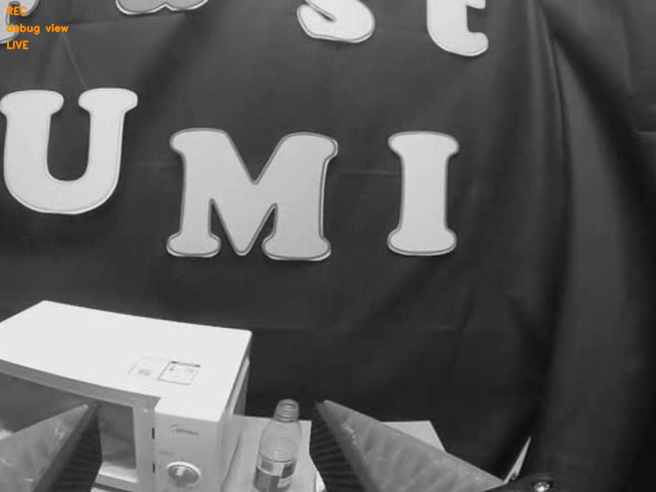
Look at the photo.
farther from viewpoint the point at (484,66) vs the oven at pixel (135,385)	the point at (484,66)
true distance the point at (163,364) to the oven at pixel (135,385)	3.0 inches
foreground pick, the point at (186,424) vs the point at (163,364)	the point at (186,424)
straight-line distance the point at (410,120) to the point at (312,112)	9.0 inches
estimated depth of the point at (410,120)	37.5 inches
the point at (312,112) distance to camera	36.1 inches
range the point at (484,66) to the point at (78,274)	45.1 inches
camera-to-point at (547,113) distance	37.7 inches
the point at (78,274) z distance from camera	34.5 inches
